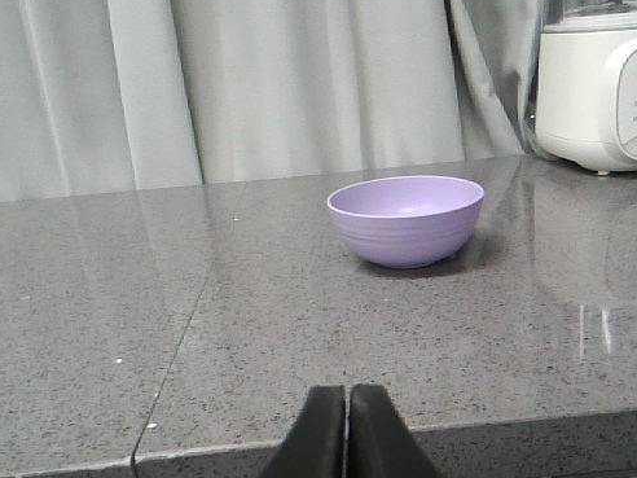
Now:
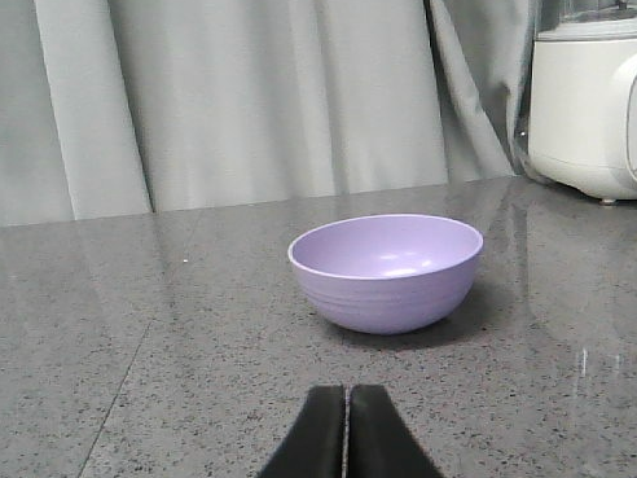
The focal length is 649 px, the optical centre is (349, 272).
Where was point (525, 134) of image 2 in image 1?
[533, 116]
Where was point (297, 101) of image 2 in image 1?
[330, 87]
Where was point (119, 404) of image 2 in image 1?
[199, 312]
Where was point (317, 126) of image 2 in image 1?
[348, 109]
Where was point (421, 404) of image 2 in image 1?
[430, 311]
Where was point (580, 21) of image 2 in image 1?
[581, 15]
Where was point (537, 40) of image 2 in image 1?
[543, 32]
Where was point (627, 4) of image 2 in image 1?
[623, 0]
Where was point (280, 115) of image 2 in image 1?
[315, 99]
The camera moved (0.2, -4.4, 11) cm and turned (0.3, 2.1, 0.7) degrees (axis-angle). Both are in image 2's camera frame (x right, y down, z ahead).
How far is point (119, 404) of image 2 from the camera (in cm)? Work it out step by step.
Same point in image 1: (199, 312)
Lens distortion: small
With the camera's turn undone = (199, 312) rotated by (-0.3, -2.1, -0.7) degrees = (174, 318)
Shift in y = 318 - 404 = -86 px
Pixels from centre = 318 - 272 = 46 px
Depth = (focal length * move down - pixels from centre * move ahead) / shift = (649 * (-4.4) - 46 * 11) / (-86) = (-2855.6 - 506) / (-86) = -3361.6 / (-86) = 39.1 cm
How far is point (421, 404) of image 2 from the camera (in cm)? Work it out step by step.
Same point in image 1: (430, 311)
Lens distortion: small
With the camera's turn undone = (430, 311) rotated by (-0.3, -2.1, -0.7) degrees = (406, 313)
Shift in y = 313 - 404 = -91 px
Pixels from centre = 313 - 272 = 41 px
Depth = (focal length * move down - pixels from centre * move ahead) / shift = (649 * (-4.4) - 41 * 11) / (-91) = (-2855.6 - 451) / (-91) = -3306.6 / (-91) = 36.3 cm
